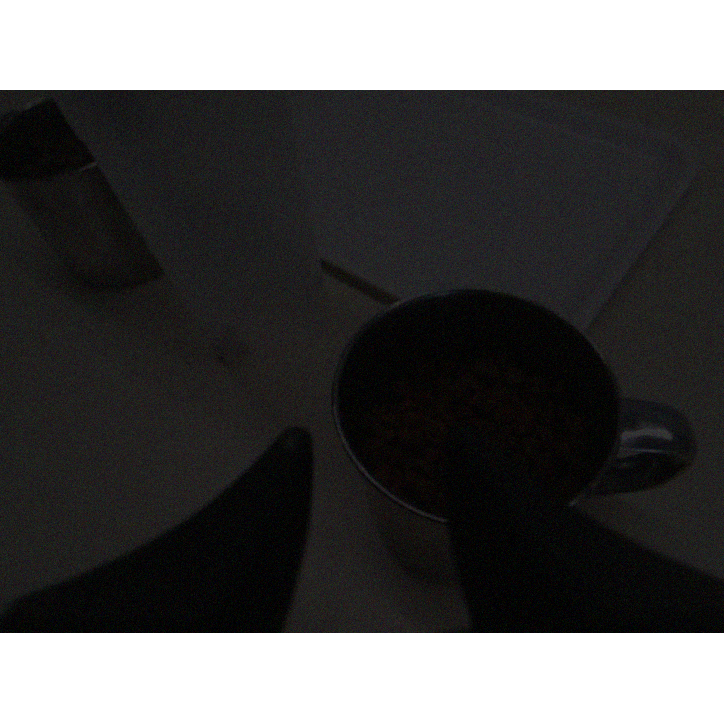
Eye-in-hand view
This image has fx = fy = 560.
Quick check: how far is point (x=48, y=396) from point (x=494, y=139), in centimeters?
Just about 32.7 cm.
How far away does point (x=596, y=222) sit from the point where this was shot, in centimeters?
33.4 cm.
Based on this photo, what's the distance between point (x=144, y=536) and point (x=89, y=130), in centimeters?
About 16.0 cm apart.
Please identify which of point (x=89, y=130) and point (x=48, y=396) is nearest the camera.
Point (x=89, y=130).
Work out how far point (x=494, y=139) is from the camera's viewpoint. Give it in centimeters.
Around 39.9 cm.
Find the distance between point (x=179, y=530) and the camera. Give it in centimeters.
It's roughly 7.5 cm from the lens.
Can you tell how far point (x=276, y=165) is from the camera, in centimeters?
Around 21.2 cm.
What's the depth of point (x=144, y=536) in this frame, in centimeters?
Around 23.6 cm.
